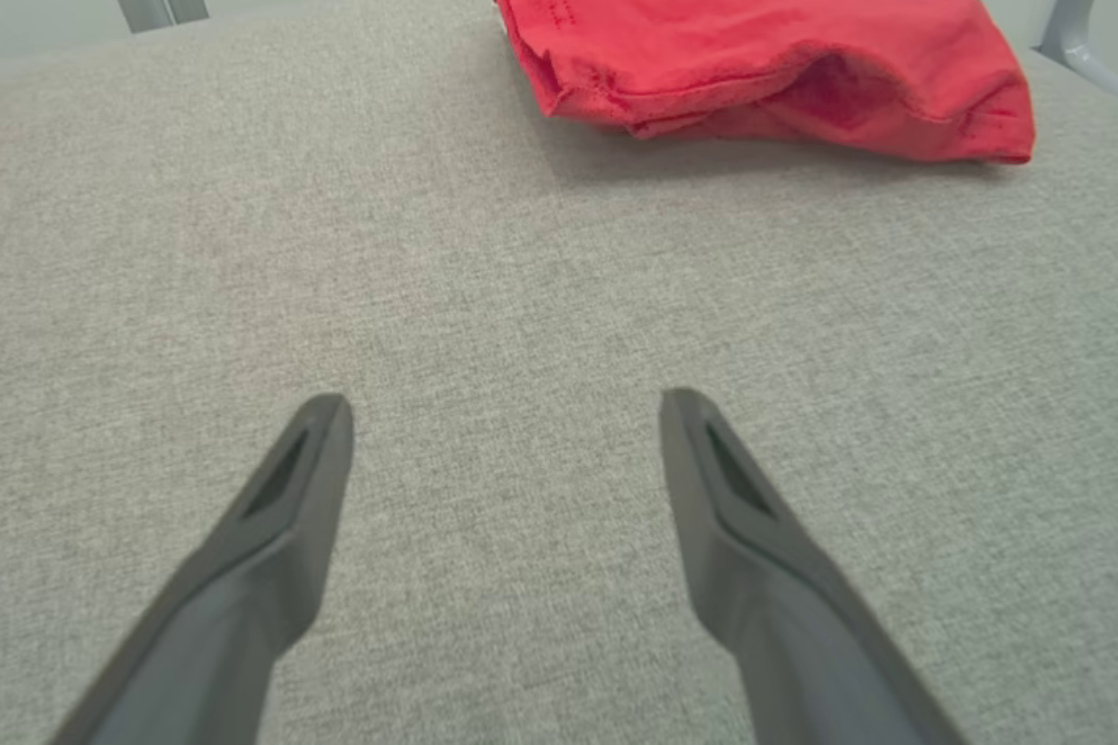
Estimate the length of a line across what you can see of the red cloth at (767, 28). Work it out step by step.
Real size ≈ 16.4 cm
Edges: (498, 5), (1011, 49)
Size in the image = √((1011 − 498)² + (49 − 5)²) = 515 px
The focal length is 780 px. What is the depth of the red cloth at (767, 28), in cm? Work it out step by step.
Distance = focal length × real size ÷ size in the image = 780 × 16.4 ÷ 515 = 24.8 cm
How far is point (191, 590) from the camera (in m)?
0.075
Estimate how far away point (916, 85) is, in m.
0.217
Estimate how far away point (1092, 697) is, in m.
0.145
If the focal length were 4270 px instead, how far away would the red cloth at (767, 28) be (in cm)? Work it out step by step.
Distance = focal length × real size ÷ size in the image = 4270 × 16.4 ÷ 515 = 136.0 cm
